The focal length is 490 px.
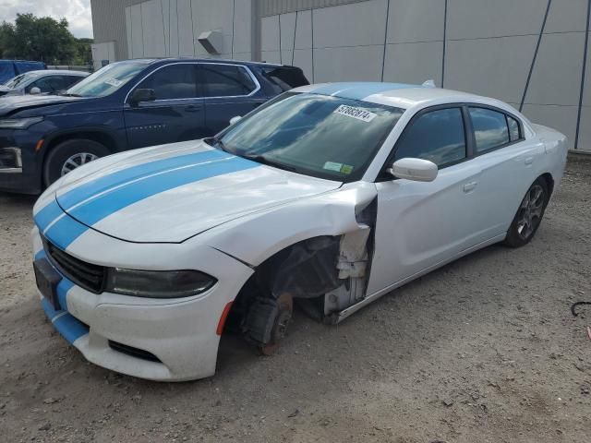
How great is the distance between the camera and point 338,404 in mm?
2490

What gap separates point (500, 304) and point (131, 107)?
4.55m

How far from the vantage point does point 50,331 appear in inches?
117

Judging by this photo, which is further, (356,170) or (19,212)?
(19,212)

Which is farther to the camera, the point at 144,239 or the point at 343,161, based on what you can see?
the point at 343,161

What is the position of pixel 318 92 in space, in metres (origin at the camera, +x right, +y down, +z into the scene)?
(0.18, -1.03, 3.90)

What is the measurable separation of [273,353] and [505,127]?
9.66ft

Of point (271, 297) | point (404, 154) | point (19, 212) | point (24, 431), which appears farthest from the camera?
point (19, 212)

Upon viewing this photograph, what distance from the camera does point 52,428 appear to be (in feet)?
7.33

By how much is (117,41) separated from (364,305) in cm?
3064

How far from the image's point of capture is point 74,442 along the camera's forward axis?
2.16 m

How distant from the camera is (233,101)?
6.71 m

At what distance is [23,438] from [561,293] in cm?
377

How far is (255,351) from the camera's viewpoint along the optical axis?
2.82 m

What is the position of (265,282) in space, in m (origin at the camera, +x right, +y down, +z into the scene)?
(-0.17, 0.34, 2.73)

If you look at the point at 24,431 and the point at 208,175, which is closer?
the point at 24,431

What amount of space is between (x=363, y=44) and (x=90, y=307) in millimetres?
12130

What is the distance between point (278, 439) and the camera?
7.36 feet

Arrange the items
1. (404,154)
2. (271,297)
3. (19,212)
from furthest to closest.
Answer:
(19,212)
(404,154)
(271,297)

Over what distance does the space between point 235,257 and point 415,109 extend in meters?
1.84

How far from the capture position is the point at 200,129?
6430mm

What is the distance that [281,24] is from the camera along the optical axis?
15812mm

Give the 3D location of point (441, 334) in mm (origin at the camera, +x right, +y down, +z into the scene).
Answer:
(964, 745, 3225)
